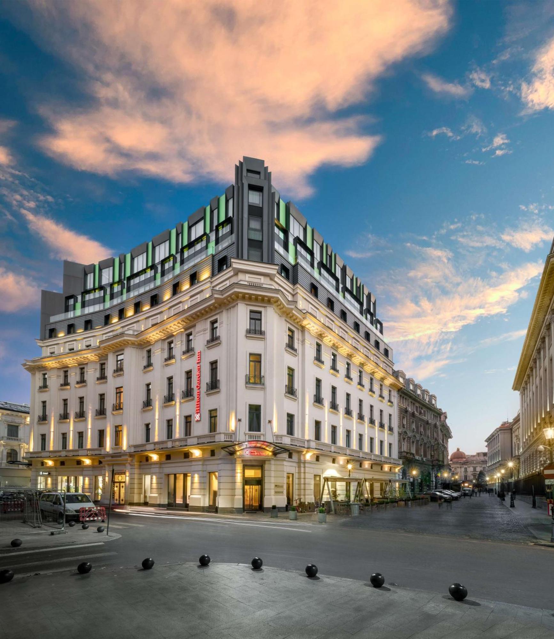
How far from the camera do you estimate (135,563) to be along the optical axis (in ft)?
45.2

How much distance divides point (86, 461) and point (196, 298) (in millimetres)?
24940

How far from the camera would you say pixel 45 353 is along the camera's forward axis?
6444cm

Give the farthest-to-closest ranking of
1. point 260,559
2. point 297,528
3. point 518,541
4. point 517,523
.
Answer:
point 517,523 > point 297,528 > point 518,541 > point 260,559

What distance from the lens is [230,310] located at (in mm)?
41375

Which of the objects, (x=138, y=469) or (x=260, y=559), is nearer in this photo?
(x=260, y=559)

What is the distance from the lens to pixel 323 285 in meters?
53.6

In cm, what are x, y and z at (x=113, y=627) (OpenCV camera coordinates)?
(-264, 497, 821)

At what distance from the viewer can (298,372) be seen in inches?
1781

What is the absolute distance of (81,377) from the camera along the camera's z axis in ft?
196

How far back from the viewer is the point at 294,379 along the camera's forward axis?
44.7 m

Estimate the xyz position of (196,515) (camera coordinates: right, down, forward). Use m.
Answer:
(-5.87, 14.21, 36.91)

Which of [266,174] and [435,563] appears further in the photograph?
[266,174]

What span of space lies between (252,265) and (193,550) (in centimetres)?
2814

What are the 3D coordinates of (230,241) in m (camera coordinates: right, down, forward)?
(-3.97, -6.74, 43.84)

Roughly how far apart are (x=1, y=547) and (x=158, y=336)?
32.9 metres

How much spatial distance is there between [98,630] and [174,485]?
127 ft

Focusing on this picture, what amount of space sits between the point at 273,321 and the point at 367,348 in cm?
2584

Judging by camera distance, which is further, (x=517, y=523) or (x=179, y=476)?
(x=179, y=476)

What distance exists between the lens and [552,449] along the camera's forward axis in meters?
33.2

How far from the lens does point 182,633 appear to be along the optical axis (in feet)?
26.0

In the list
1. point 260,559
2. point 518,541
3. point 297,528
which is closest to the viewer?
point 260,559

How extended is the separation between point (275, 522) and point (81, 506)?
11273 millimetres
